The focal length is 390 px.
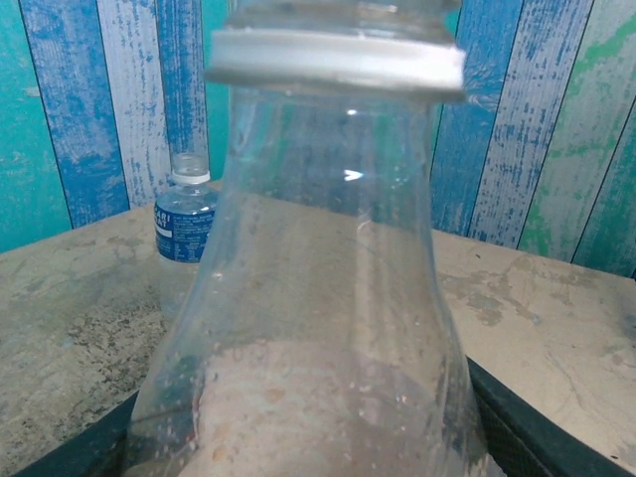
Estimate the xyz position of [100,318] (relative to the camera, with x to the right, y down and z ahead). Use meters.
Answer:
(-0.210, 0.076, 0.370)

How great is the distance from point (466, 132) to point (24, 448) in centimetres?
63.9

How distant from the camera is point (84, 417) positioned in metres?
0.272

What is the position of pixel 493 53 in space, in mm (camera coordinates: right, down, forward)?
(253, -271, 560)

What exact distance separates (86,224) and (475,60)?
24.70 inches

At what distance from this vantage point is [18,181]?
0.478 metres

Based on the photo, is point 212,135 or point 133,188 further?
point 212,135

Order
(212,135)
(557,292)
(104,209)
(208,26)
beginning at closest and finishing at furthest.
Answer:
1. (557,292)
2. (104,209)
3. (208,26)
4. (212,135)

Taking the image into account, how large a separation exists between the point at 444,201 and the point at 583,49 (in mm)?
281

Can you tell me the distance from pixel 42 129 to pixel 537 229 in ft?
2.376

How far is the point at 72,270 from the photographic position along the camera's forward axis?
1.450 feet

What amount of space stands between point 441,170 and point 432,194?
0.147ft

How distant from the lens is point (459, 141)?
625 mm

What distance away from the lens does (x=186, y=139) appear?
70.5 centimetres

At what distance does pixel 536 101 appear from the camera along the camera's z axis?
0.556m

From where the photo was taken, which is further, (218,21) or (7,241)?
(218,21)

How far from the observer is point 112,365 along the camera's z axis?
1.043 ft

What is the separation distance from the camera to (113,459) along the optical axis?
0.062 meters

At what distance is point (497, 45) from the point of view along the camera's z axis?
1.819 feet

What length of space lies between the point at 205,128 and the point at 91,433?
2.420ft

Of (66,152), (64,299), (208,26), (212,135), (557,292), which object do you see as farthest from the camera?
(212,135)

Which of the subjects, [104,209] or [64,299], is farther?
[104,209]

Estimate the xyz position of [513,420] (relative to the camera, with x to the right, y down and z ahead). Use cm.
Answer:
(3.5, 3.3, 6.9)
